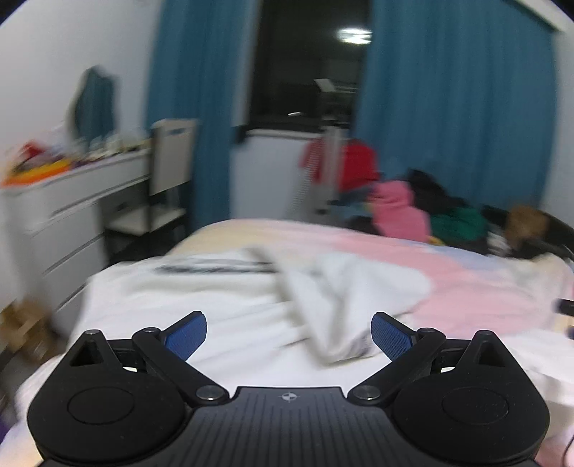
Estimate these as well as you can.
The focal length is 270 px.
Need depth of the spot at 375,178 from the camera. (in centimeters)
Around 134.5 centimeters.
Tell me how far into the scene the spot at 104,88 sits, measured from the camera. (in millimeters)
The spot at 104,88 sits about 1173 millimeters away.
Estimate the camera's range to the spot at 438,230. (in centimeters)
128.0 centimeters, roughly.
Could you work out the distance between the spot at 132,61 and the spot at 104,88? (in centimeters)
~40.9 centimeters
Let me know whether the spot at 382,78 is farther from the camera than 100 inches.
no
